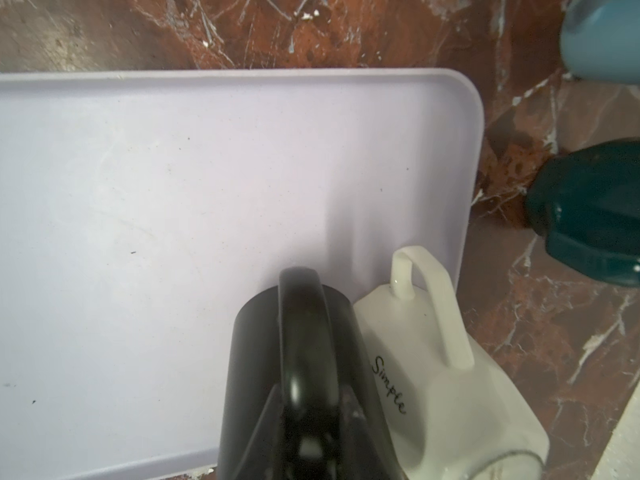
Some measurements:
A string stretched from the point at (55, 302) to the point at (575, 354) would measure 47.6 cm.
The camera is separated from the point at (542, 411) by 33.2 cm.
The distance between the lens and the point at (36, 151) is 13.5 cm.
The point at (542, 411) lies at a distance from the point at (435, 391) of about 30.8 cm.
Straight-line distance, the point at (85, 338) to the point at (261, 262): 12.5 cm.
